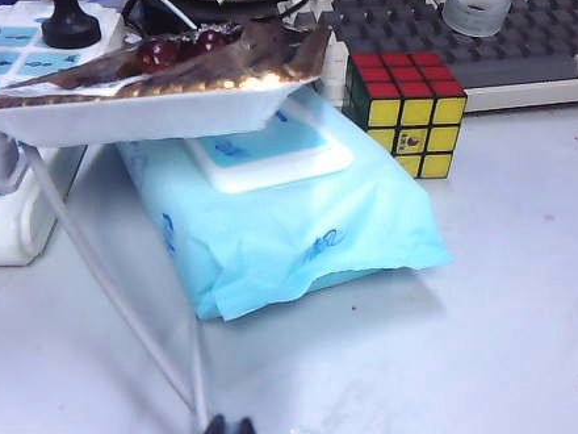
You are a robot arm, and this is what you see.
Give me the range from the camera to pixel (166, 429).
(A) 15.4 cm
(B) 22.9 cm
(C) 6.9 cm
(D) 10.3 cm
(B) 22.9 cm
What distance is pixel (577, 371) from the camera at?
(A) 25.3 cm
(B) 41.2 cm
(A) 25.3 cm
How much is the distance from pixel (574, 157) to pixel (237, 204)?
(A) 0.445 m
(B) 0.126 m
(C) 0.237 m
(C) 0.237 m
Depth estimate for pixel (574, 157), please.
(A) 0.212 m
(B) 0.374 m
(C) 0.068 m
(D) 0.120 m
(B) 0.374 m
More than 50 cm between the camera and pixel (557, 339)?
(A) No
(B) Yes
(A) No
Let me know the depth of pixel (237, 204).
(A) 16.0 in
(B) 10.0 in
(B) 10.0 in
